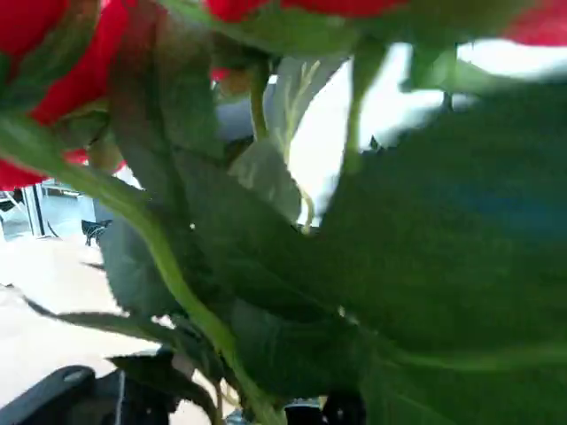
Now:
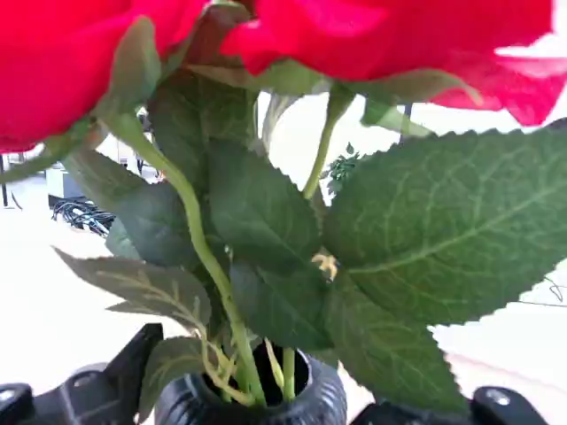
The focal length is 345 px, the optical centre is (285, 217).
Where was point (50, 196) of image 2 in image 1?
[83, 221]
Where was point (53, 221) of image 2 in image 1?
[86, 246]
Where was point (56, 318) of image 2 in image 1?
[94, 352]
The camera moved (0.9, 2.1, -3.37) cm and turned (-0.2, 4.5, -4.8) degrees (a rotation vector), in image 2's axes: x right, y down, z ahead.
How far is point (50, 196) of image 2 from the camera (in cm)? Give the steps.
In image 1: (83, 221)
Lens distortion: small
Corrected for the turn = (83, 221) rotated by (0.2, -4.5, 4.8) degrees = (45, 201)
Shift in x = 45 − 50 = -5 px, too small to triangulate
Depth by eye ≈ 112.3 cm
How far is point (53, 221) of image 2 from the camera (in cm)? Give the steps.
In image 1: (86, 246)
Lens distortion: small
Corrected for the turn = (86, 246) rotated by (0.2, -4.5, 4.8) degrees = (46, 227)
Shift in x = 46 − 53 = -7 px, too small to triangulate
Depth by eye ≈ 98.4 cm
